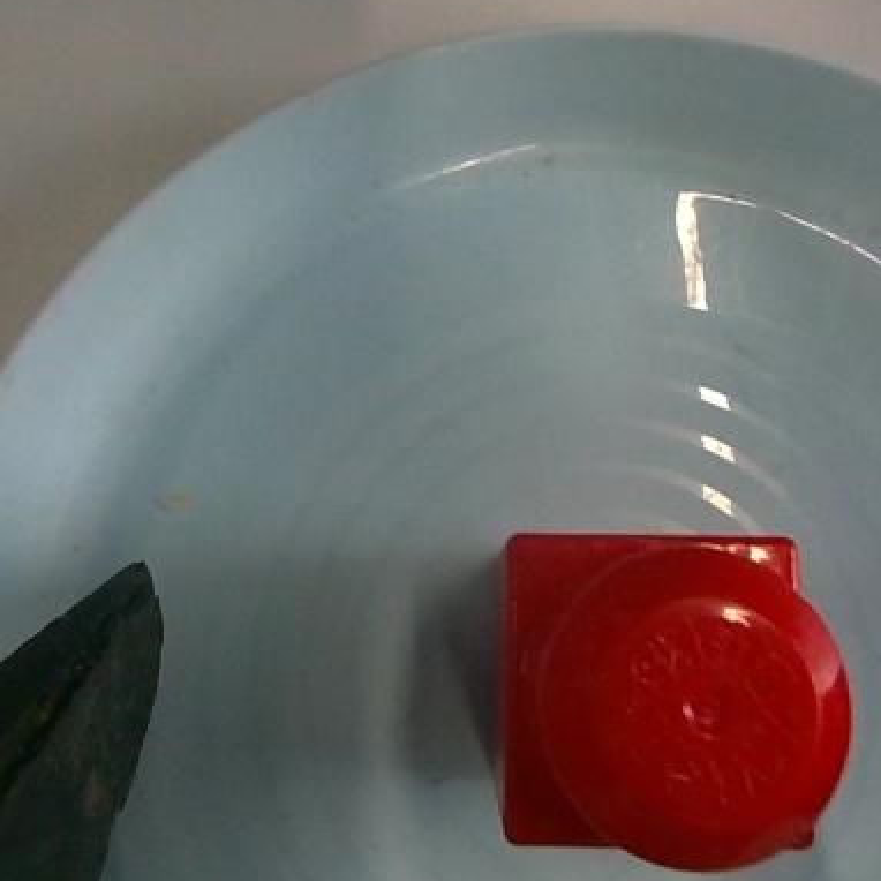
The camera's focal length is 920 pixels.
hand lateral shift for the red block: 0.9 centimeters to the right.
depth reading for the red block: 7.4 centimeters.
